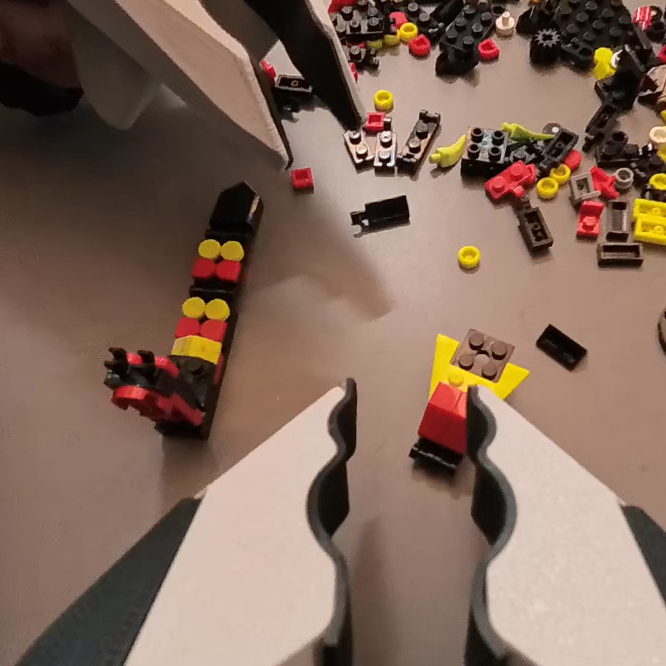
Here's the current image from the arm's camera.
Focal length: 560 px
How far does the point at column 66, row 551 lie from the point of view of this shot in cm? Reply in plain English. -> That's 18.1 centimetres.
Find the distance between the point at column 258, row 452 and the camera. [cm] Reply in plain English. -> Somewhere near 10.5 centimetres.
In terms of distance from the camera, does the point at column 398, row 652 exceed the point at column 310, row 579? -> Yes.
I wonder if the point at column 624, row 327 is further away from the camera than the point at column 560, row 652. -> Yes.
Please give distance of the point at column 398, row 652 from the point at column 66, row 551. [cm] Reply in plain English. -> Straight line: 10.9 centimetres.
